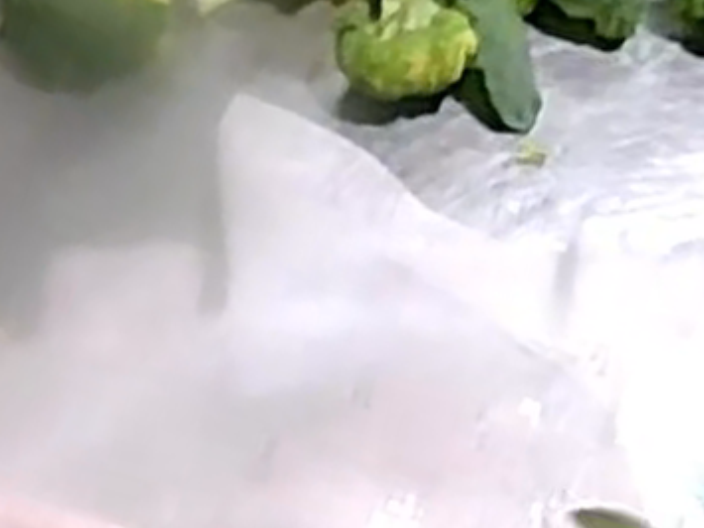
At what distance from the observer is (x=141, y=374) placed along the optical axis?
0.561 meters

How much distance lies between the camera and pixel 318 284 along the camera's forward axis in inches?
22.17

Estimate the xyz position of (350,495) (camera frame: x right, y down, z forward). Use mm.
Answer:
(-1, 81, 547)

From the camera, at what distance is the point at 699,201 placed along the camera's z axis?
62.2 cm

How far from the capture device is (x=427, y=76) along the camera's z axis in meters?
0.618

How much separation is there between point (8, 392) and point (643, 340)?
239 mm

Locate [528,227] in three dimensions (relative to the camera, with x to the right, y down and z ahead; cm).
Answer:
(7.1, -1.5, 61.4)

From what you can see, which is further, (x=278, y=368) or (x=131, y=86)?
(x=131, y=86)

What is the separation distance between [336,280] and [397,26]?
0.117 m

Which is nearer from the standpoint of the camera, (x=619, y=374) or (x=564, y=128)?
(x=619, y=374)

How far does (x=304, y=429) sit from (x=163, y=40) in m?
0.195

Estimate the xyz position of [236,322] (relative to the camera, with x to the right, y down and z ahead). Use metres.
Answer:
(-0.041, 0.021, 0.555)

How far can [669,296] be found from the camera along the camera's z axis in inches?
23.59

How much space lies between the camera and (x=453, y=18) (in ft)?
2.036

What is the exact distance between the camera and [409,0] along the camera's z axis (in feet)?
2.030

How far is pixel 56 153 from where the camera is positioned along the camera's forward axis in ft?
2.070

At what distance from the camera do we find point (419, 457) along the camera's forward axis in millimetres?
552

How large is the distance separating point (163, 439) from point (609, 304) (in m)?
0.180

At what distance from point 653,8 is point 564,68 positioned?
0.062m

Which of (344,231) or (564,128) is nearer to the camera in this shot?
(344,231)

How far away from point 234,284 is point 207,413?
1.94 inches
